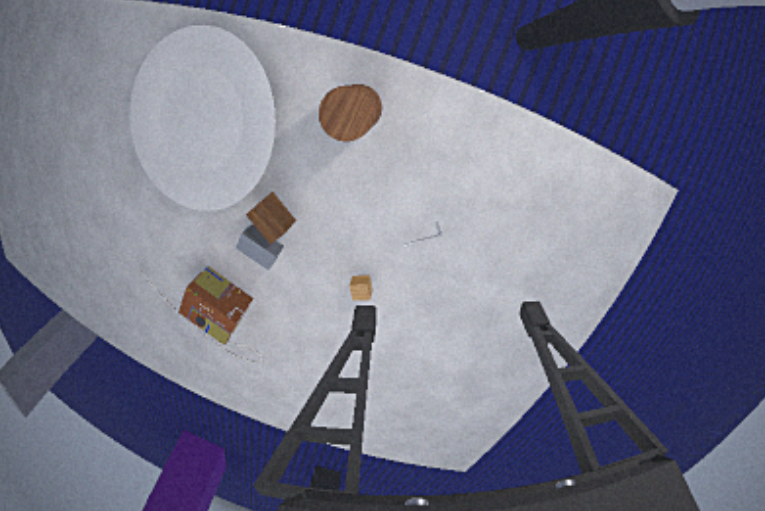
(1) Please give the horizontal and the vertical move that line up the jaws with the cylinder. Measure in centimetres.
Solution: left 7.7 centimetres and up 5.5 centimetres
(2) Would you say the block at (270, 218) is less than 20 centimetres from the gripper's fingertips? Write 1 for yes and 0 for no.
Solution: 0
(3) Is the block at (259, 247) left or right of the gripper, and by how much, in centimetres?
Solution: left 22.7 centimetres
(4) In this image, is the cube at (360, 288) less than 80 centimetres from the tips of the fingers? Write 1 for yes and 0 for no.
Solution: 1
(5) In gripper terms, how much left/right and up/down until the tool tip points at the surface at (255, 139), in centimetres?
Solution: left 21.8 centimetres and up 1.7 centimetres
